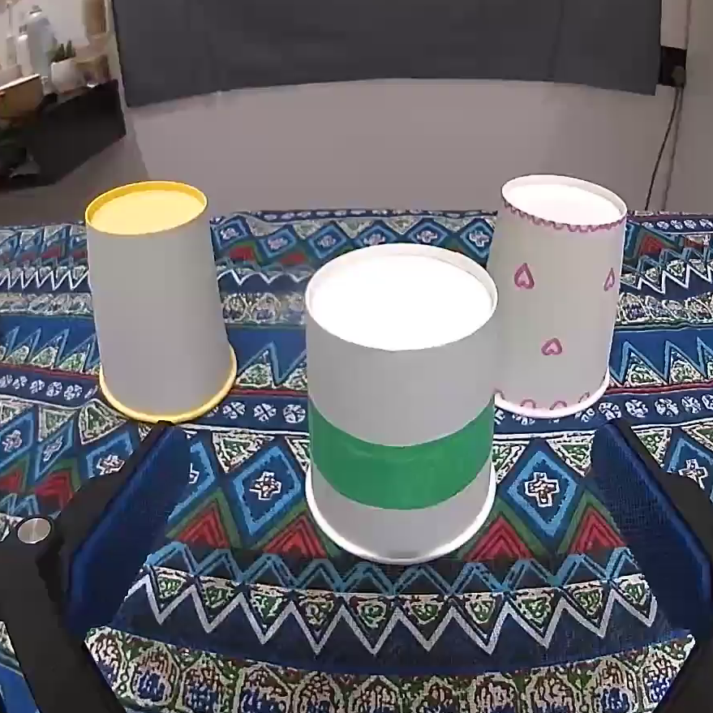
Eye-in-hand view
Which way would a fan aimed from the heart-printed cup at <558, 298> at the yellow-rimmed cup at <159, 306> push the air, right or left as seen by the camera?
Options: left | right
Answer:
left
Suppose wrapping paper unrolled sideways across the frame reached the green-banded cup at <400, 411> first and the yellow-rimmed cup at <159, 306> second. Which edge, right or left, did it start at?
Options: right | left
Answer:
right
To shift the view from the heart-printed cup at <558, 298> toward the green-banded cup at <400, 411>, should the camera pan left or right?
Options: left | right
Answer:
left
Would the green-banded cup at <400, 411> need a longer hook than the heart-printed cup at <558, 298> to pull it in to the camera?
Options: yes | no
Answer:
no
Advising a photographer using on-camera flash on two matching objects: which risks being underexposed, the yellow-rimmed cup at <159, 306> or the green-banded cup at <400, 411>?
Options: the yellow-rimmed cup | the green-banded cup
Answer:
the yellow-rimmed cup
